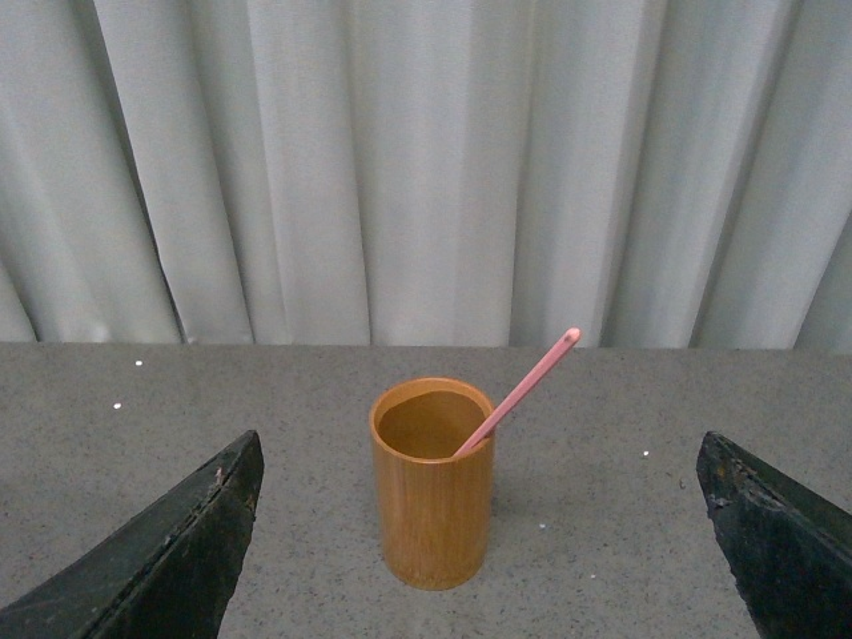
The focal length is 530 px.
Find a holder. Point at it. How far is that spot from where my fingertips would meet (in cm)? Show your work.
Where the fingertips would meet: at (468, 444), depth ≈ 10.0 cm
Holder: at (433, 494), depth ≈ 32.5 cm
Forward = object depth - fingertip depth = 32.5 - 10.0 = 22.5 cm
Right of the fingertips ≈ -0.4 cm
Down from the fingertips ≈ 8.1 cm
Straight-line distance = sqrt(forward^2 + right^2 + down^2) = sqrt(22.5^2 + (-0.4)^2 + 8.1^2) = 23.9 cm
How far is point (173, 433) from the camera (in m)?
0.51
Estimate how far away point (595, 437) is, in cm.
50.8
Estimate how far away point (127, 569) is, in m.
0.07
